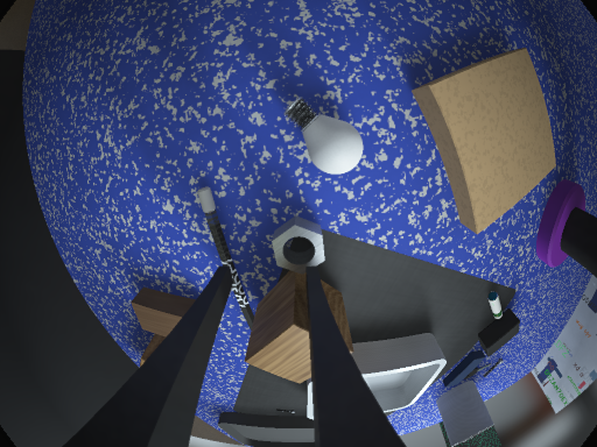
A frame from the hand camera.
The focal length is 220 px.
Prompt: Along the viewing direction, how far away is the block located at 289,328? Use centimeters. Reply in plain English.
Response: The block located at 289,328 appears at a camera distance of 9.0 cm.

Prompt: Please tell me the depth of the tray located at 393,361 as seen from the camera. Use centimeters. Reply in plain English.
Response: In camera coordinates, the tray located at 393,361 has a depth of 14.1 cm.

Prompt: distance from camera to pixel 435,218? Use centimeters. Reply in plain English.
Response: The z-distance from the camera to pixel 435,218 is 12.1 cm.

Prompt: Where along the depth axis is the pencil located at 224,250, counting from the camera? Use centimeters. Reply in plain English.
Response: The estimated depth of the pencil located at 224,250 from the camera is 12.4 cm.

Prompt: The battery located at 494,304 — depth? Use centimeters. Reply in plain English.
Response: In this image, the depth of the battery located at 494,304 is roughly 14.0 cm.

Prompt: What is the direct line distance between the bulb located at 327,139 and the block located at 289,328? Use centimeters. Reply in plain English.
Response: The straight-line distance between the bulb located at 327,139 and the block located at 289,328 is 8.1 cm.

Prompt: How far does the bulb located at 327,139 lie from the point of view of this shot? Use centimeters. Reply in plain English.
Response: The distance between the camera and the bulb located at 327,139 comes out to 8.4 cm.

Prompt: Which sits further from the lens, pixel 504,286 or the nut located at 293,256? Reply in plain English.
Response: Out of the nut located at 293,256 and pixel 504,286, the one further from the camera is pixel 504,286.

